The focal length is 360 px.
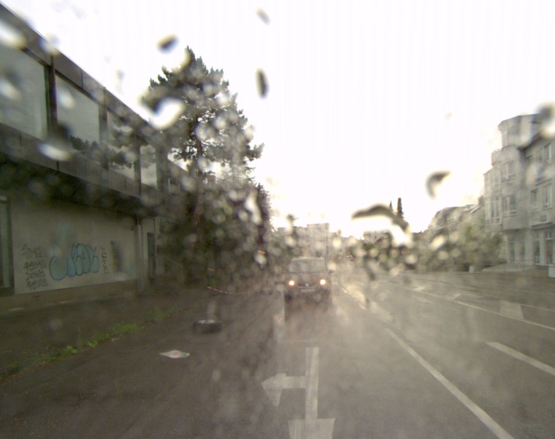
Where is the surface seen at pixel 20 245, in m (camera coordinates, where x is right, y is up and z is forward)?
(-7.21, -0.80, 11.03)

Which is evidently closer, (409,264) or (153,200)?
(153,200)

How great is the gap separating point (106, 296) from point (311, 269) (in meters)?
8.48

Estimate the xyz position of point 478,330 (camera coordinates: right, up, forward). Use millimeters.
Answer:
(4382, -2391, 7224)

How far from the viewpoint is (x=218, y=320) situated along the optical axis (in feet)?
33.7

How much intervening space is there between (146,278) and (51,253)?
20.1ft

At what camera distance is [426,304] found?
11.9 metres

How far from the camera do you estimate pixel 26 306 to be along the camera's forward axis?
10988 mm

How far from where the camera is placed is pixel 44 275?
1184 cm

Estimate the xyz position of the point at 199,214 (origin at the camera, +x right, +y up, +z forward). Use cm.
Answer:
(-410, 18, 2052)

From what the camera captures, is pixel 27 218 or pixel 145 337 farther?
pixel 27 218

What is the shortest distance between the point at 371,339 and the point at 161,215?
1354 cm

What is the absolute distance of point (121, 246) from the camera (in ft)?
53.9

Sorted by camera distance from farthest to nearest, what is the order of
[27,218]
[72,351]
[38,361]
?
[27,218]
[72,351]
[38,361]

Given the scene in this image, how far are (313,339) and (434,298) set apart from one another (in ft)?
26.2

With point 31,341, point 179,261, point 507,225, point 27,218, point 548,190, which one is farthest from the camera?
point 507,225

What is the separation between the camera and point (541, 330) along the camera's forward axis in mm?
6989

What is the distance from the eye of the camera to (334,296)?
15.8 m

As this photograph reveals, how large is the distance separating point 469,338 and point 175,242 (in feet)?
60.2

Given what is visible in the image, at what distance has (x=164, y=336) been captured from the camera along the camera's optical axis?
801 centimetres

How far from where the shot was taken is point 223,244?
23657 millimetres

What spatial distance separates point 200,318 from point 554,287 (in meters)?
15.9

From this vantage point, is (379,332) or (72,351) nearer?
(72,351)
